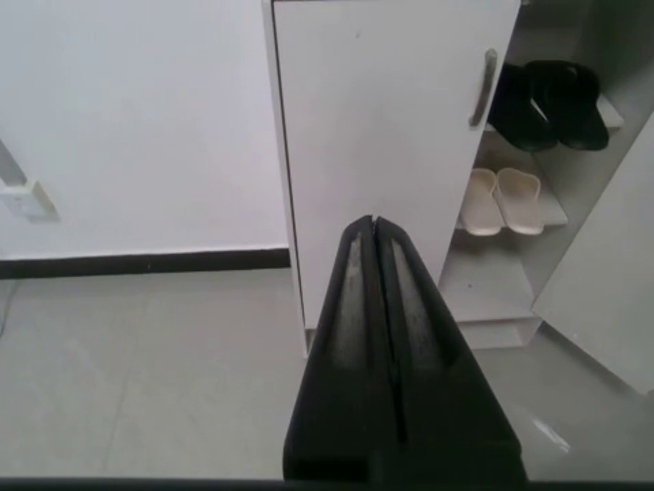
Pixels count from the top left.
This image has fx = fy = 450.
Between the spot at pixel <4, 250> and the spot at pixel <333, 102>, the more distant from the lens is the spot at pixel <4, 250>.
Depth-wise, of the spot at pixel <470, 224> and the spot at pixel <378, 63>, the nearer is the spot at pixel <378, 63>.
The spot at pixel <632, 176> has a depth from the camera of 73.0 cm.
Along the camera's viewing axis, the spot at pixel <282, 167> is 65.8 cm out.
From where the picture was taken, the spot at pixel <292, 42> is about 52.3 cm away.
